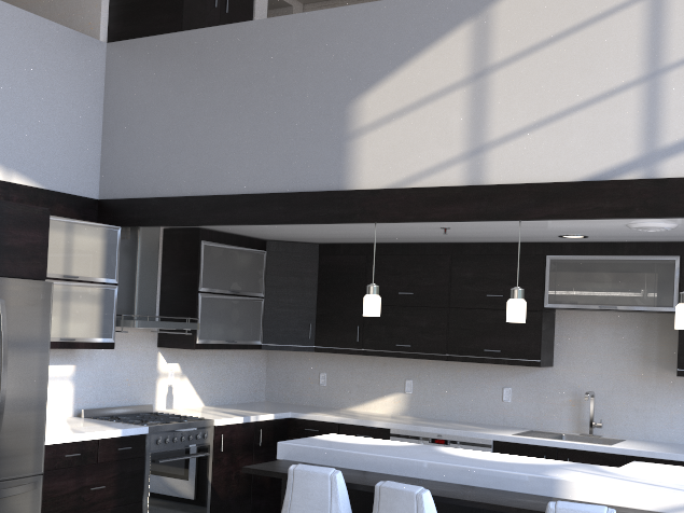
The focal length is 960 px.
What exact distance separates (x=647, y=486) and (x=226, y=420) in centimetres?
335

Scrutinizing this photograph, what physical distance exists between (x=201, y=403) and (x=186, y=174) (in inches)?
89.4

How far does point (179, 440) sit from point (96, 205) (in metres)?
1.72

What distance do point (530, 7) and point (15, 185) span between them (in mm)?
3221

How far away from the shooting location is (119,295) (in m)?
6.58

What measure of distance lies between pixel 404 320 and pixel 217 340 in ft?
4.90

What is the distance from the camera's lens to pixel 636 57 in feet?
16.3

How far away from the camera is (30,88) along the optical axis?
603 centimetres

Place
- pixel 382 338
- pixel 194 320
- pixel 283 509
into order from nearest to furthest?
1. pixel 283 509
2. pixel 194 320
3. pixel 382 338

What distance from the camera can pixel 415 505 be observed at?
3.95 metres

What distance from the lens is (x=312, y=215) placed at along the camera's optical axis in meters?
5.73

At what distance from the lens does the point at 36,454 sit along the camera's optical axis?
5159mm

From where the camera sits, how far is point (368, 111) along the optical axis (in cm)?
565

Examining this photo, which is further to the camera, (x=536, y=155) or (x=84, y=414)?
(x=84, y=414)

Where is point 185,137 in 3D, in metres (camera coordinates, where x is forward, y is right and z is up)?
(6.27, -1.03, 0.78)

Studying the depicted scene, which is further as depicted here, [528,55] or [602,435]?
[602,435]

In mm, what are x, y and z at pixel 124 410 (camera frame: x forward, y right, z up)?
(6684, -1553, -1096)

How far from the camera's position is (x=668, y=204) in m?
4.80

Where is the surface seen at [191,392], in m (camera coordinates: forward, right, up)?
(7.56, -1.21, -1.09)

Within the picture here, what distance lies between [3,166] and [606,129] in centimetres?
353

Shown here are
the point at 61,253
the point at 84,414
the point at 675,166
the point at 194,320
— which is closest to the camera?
the point at 675,166

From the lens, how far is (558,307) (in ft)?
23.1

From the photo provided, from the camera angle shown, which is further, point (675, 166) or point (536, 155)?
point (536, 155)
